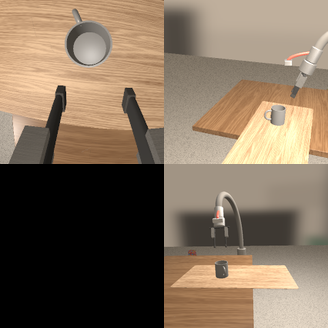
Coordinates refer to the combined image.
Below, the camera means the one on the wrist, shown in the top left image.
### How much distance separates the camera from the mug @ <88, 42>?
Looks like 0.292 m.

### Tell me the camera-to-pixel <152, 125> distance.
The depth is 0.310 m.

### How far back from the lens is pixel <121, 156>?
The camera is 0.328 m from pixel <121, 156>.

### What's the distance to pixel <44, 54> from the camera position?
It's about 0.306 m away.

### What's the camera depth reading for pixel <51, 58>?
The depth is 0.306 m.

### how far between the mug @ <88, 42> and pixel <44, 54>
My estimate is 0.097 m.

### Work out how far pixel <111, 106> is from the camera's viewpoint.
0.310 m or so.

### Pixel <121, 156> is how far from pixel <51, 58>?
I'd say 0.287 m.

